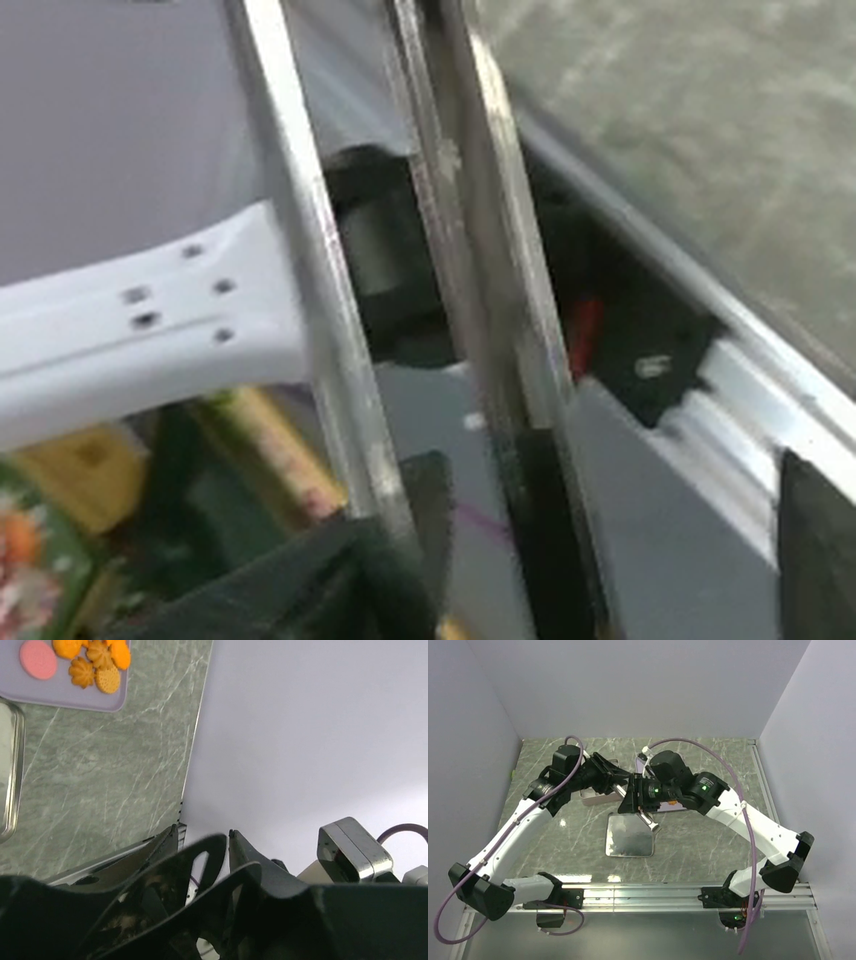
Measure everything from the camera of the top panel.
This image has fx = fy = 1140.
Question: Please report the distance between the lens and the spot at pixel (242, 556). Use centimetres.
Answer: 83.8 cm

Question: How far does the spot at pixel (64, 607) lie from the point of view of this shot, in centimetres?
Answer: 90.9 cm

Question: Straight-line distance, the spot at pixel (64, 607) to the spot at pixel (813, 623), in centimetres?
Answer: 88.2 cm

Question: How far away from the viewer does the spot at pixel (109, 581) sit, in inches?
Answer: 35.9 in

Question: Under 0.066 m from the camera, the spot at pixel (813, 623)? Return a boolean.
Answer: False

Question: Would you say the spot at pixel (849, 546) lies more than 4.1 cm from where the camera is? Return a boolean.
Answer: True

